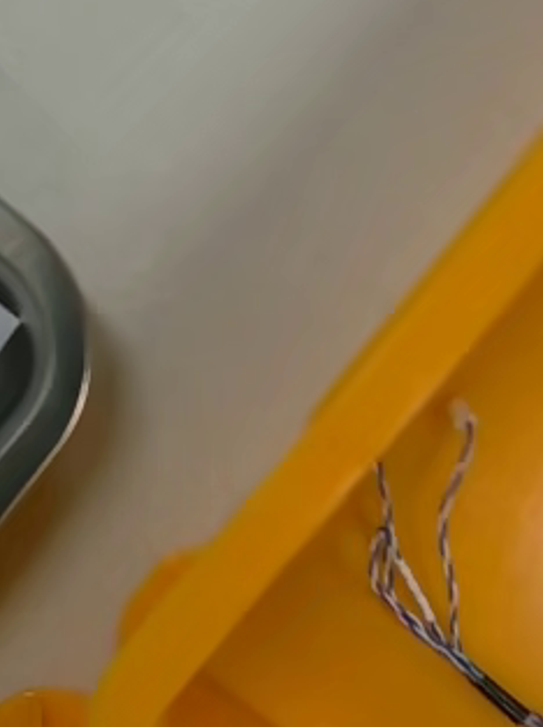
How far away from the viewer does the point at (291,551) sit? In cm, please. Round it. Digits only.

20

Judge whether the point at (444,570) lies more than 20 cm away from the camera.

Yes.

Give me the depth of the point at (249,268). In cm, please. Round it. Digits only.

26

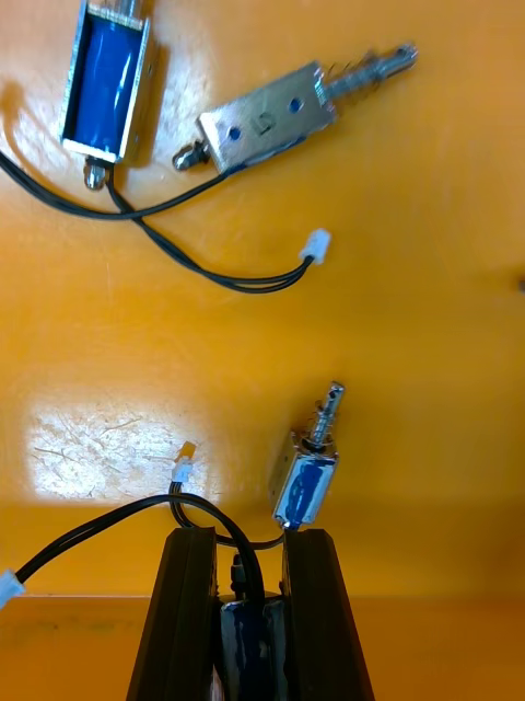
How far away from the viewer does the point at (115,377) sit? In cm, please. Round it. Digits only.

14

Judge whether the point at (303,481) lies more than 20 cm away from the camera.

No.

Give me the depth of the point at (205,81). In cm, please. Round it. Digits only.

11

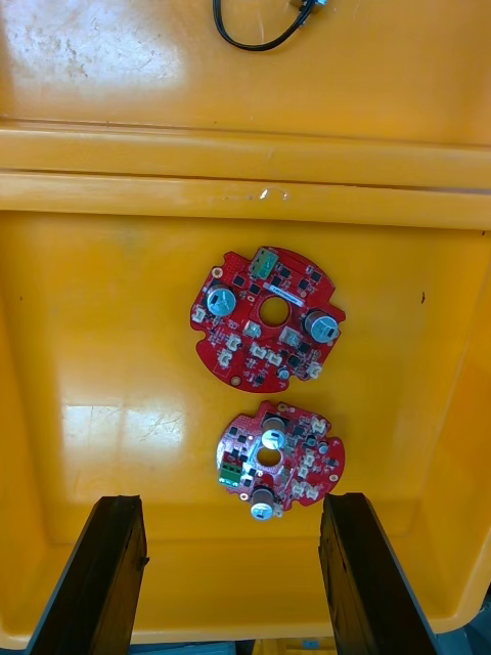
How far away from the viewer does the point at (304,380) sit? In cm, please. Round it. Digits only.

26

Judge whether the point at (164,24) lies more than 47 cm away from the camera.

No.

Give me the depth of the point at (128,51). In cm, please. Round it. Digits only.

20

